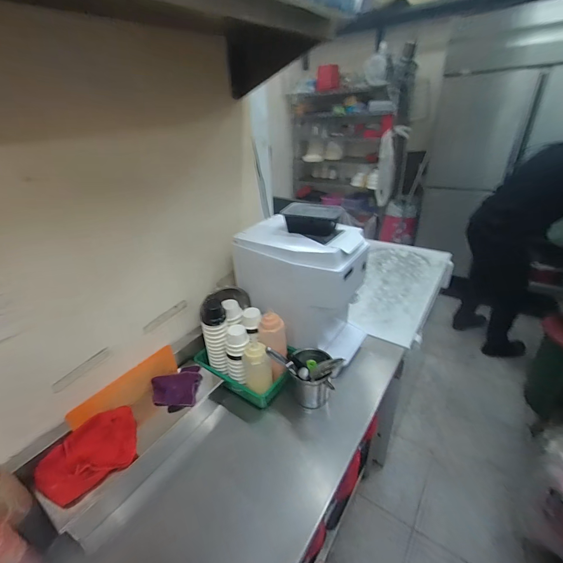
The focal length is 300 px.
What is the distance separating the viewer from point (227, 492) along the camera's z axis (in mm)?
786

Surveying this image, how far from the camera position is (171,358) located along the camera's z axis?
90.8cm

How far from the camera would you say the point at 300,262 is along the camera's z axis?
0.880 metres

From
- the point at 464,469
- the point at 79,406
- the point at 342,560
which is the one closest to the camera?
the point at 79,406

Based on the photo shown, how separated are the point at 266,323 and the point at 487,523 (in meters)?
1.251

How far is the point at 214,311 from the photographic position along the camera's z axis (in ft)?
2.845

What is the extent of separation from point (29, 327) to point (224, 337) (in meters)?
0.454

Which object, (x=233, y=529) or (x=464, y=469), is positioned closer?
(x=233, y=529)

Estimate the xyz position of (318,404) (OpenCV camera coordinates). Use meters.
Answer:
(0.114, 0.376, 0.922)

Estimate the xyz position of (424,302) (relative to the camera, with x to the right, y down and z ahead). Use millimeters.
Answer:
(675, 98, 1434)

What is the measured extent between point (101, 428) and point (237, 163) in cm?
86.7

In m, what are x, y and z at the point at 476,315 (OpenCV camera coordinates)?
(1.581, 0.279, 2.476)

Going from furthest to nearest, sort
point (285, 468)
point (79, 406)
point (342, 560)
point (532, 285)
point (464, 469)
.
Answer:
point (532, 285)
point (464, 469)
point (342, 560)
point (285, 468)
point (79, 406)

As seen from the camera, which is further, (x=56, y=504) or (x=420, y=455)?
(x=420, y=455)

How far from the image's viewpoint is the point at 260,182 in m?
1.194

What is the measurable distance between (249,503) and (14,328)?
68.5 centimetres

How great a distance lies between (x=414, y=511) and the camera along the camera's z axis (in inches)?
51.62

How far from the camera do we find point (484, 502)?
123.4 centimetres

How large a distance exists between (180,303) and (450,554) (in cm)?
145.5

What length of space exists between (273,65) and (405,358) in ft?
3.471

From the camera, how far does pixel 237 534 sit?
0.736m

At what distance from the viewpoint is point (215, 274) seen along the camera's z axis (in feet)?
3.388

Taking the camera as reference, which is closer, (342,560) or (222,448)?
(222,448)
